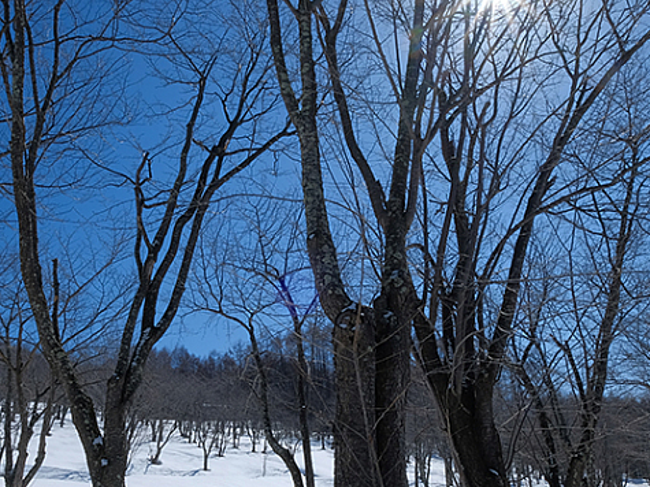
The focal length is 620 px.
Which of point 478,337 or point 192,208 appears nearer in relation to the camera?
point 478,337

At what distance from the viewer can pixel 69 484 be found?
22814 millimetres

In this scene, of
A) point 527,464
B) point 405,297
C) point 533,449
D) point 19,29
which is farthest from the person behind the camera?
point 527,464

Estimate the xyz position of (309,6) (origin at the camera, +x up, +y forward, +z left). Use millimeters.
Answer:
(1945, 5241, 124)

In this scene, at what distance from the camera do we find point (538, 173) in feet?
20.7

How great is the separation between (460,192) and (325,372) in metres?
4.68

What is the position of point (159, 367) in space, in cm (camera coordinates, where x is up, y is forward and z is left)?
(-1023, 4974, 1352)

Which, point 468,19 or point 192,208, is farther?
point 192,208

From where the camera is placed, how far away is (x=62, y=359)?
652 centimetres

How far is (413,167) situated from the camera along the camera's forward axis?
4727 mm

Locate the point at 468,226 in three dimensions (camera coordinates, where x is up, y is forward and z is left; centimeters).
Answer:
(17, 692, -161)

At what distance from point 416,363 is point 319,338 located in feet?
6.15

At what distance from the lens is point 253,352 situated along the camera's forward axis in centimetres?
1066

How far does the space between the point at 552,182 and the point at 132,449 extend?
1327 inches

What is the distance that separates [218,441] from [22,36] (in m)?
50.8

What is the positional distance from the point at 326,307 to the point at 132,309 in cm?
417

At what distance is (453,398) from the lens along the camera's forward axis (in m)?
6.64

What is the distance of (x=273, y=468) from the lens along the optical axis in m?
40.7

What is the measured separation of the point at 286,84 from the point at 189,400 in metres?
46.0

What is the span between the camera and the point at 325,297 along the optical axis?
4.46 m

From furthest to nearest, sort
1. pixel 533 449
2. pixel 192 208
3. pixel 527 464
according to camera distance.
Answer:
pixel 527 464
pixel 533 449
pixel 192 208

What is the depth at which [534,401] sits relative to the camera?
963 cm

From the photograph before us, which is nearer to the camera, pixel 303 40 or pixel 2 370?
pixel 303 40
